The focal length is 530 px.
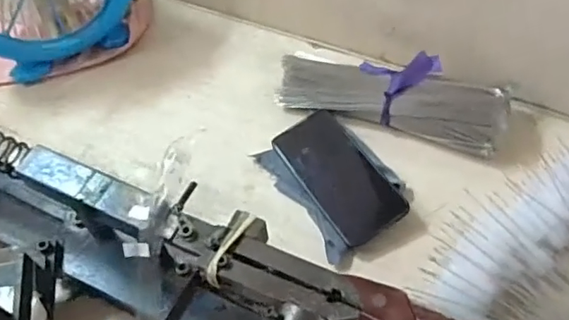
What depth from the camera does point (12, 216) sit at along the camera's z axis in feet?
1.773

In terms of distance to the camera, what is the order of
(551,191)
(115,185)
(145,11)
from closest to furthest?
1. (115,185)
2. (551,191)
3. (145,11)

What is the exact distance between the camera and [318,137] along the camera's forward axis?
1.986 ft

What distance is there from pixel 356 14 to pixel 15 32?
1.475 feet

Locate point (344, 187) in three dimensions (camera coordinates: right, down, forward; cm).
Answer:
(6.5, 2.9, 57.4)

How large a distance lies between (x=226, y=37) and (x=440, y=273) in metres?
0.431

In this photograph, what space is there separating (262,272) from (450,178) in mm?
289

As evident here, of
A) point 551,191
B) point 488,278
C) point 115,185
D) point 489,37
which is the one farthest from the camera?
point 489,37

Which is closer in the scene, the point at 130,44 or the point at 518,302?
the point at 518,302

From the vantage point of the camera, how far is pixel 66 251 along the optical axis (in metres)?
0.508

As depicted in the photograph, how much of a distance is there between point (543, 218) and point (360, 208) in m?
0.178

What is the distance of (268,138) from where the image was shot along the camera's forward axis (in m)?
0.625

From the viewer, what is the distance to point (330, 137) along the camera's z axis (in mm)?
601

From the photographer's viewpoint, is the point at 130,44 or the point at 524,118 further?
the point at 130,44

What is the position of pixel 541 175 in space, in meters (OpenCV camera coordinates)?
(0.263, 0.016, 0.545)

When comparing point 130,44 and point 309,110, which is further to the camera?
point 130,44

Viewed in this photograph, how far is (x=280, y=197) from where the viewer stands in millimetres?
584

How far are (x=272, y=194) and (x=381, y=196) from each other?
0.118 meters

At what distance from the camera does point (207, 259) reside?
375mm

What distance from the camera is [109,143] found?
0.646 meters

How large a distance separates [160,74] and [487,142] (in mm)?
417

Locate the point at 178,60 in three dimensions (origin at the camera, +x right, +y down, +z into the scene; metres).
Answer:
(-0.143, -0.135, 0.723)

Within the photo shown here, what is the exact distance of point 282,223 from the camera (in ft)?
1.857
